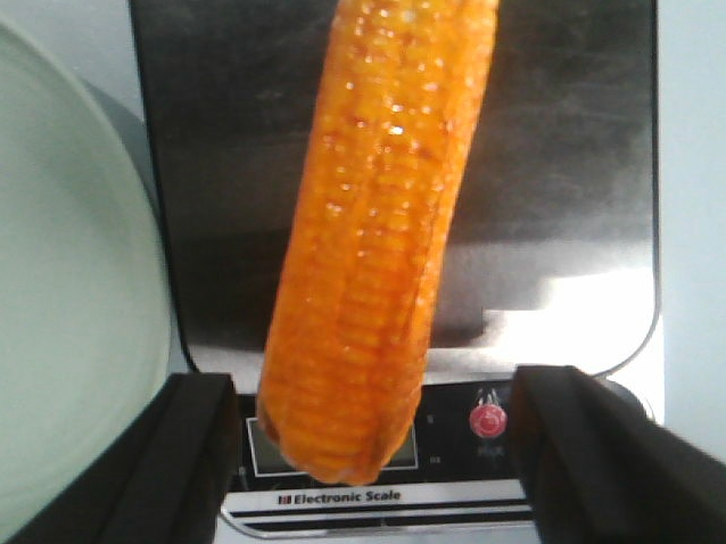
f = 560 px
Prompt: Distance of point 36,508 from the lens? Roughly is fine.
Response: Roughly 206 mm.

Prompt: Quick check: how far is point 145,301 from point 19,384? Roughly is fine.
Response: ~62 mm

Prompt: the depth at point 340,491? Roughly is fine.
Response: About 189 mm.

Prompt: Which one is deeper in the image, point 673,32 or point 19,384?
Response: point 19,384

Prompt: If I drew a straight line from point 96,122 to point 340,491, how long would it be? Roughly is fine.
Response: roughly 140 mm

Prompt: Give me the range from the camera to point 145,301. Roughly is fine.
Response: Roughly 192 mm from the viewpoint.

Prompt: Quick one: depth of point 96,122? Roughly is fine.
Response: Approximately 168 mm.

